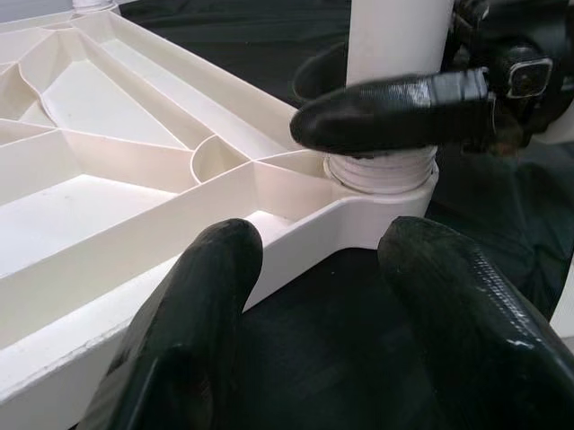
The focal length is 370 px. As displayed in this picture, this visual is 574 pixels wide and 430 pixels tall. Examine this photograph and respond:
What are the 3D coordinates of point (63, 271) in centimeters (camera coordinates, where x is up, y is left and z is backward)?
(-2.0, 7.7, -12.6)

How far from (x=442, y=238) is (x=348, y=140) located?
0.191 ft

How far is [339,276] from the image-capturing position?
6.28 inches

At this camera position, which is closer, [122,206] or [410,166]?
[410,166]

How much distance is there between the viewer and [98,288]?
139mm

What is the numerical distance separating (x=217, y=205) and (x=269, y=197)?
0.02 m

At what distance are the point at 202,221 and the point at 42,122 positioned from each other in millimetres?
187

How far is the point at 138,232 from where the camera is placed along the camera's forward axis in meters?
0.14

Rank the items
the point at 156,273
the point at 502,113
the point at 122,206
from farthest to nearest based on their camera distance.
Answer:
the point at 122,206, the point at 156,273, the point at 502,113

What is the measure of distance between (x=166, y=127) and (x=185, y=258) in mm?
197

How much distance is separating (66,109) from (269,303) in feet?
0.79

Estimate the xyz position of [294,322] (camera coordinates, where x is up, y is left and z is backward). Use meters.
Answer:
(-0.043, -0.003, -0.144)

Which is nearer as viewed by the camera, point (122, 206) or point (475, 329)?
point (475, 329)

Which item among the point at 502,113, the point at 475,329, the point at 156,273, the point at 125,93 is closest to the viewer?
the point at 475,329

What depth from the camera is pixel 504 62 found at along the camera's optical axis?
0.364ft

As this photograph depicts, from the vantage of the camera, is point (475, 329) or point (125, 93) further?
point (125, 93)

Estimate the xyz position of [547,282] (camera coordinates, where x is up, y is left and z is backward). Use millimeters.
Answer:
(-31, -120, -165)

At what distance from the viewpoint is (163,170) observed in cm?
18.4

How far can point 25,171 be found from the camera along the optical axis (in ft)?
0.62

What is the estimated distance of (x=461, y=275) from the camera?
66mm

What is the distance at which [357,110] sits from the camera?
0.12 meters

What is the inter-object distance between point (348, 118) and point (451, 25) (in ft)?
0.19

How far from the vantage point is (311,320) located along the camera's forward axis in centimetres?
14.4
